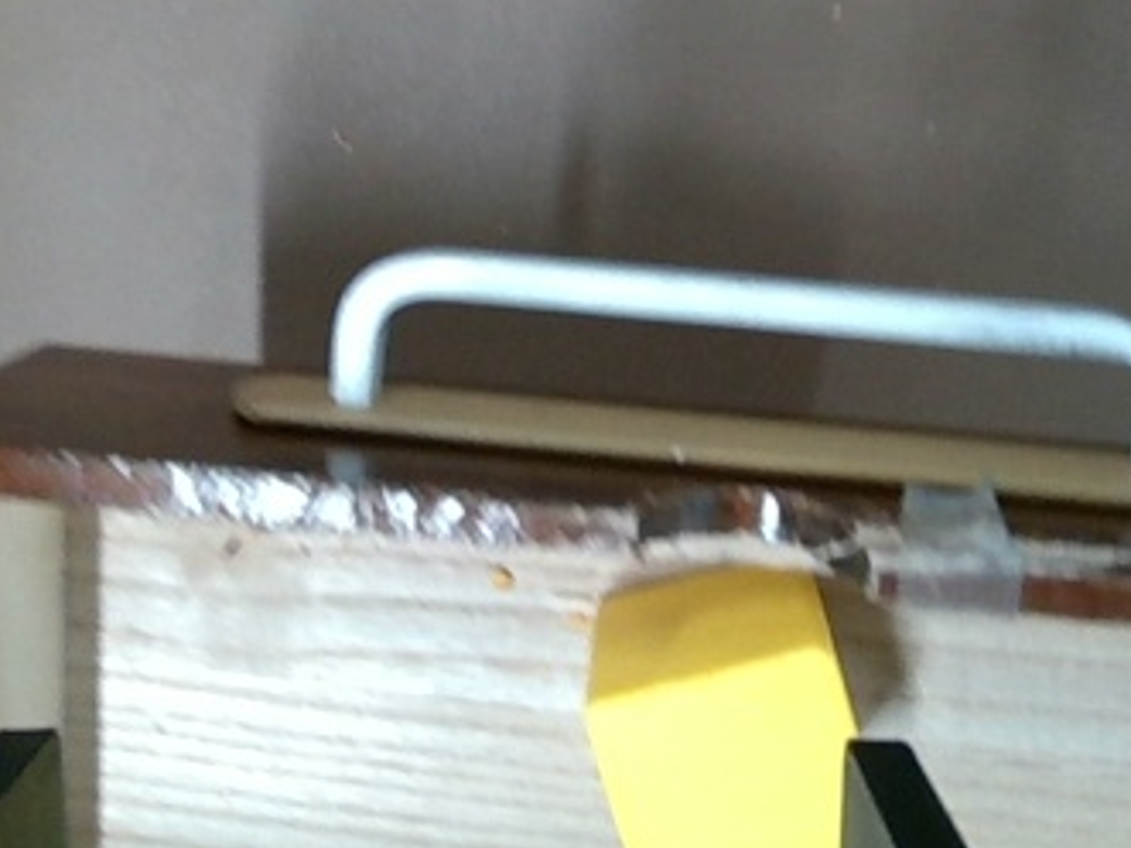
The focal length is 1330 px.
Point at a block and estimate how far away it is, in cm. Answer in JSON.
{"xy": [722, 719], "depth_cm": 25.4}
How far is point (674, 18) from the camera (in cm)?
38.8
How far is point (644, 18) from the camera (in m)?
0.39
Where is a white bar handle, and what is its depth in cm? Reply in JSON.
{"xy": [425, 275], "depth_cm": 26.0}
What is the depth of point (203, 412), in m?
0.27
